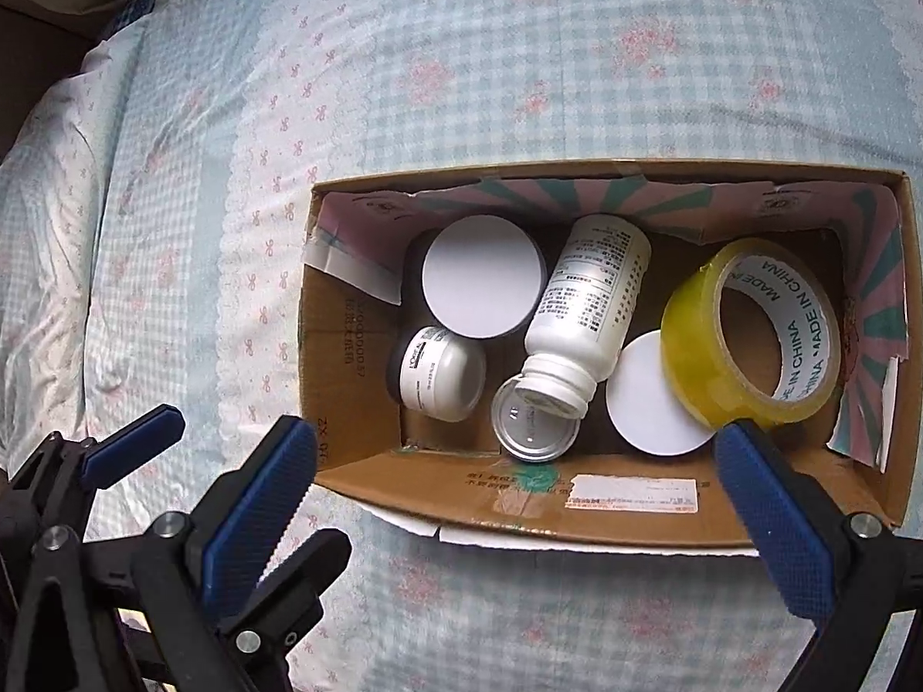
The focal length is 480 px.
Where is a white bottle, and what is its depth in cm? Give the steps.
Position in the image: (582, 316)
Edge pixels: (541, 298), (626, 330)
Size in the image = √((626 − 541)² + (330 − 298)²) = 91 px
Physical size ≈ 4.7 cm
Distance from the camera = focal length × physical size / size in the image = 480 × 4.7 / 91 = 24.8 cm
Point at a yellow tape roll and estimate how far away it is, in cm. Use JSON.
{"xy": [698, 365], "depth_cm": 20.6}
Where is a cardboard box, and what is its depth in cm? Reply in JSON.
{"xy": [381, 452], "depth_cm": 29.6}
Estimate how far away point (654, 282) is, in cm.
28.1
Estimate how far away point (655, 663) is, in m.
0.249
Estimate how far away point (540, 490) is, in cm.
23.5
